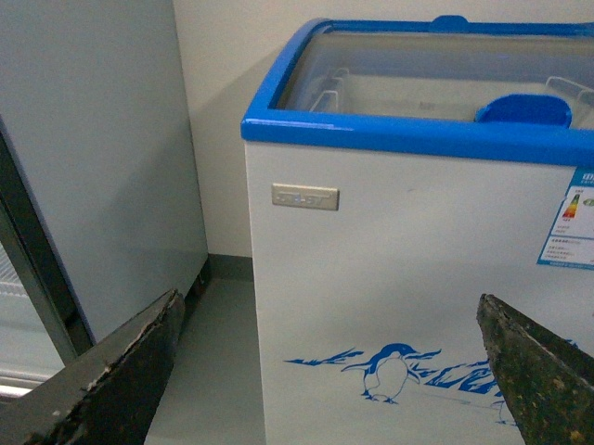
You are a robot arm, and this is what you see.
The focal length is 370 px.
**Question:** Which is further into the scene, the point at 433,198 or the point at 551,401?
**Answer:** point at 433,198

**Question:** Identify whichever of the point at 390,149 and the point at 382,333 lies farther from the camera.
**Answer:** point at 382,333

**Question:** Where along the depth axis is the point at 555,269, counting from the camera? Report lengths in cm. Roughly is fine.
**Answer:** 37

